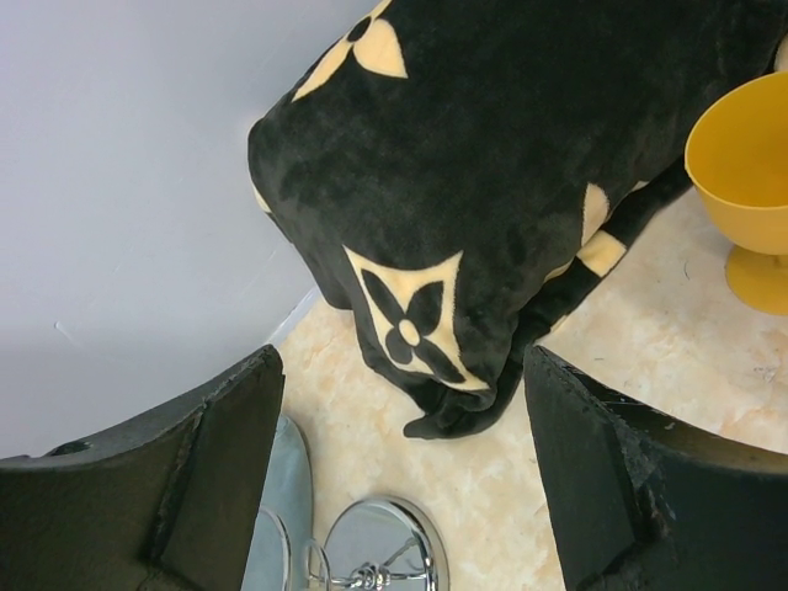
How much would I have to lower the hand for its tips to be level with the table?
I'd estimate 31.2 cm.

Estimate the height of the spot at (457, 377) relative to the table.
It's 7.1 cm up.

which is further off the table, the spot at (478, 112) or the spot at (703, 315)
It's the spot at (478, 112).

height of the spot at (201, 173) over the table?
It's 21.9 cm up.

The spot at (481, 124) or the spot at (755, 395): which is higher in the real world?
It's the spot at (481, 124).

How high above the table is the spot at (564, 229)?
Its height is 9.1 cm.

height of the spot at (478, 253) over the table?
It's 13.1 cm up.

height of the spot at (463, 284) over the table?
Its height is 12.2 cm.

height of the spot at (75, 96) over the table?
It's 34.9 cm up.

